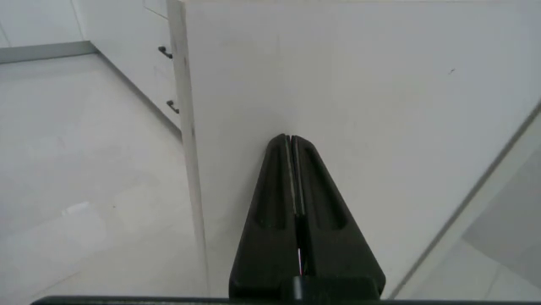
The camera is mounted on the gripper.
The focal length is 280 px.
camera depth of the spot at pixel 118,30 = 1.38 m
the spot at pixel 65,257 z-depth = 0.82 m
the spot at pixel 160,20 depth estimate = 0.97 m
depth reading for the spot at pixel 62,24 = 1.76 m
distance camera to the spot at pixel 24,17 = 1.65 m
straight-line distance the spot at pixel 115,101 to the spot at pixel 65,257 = 1.02 m
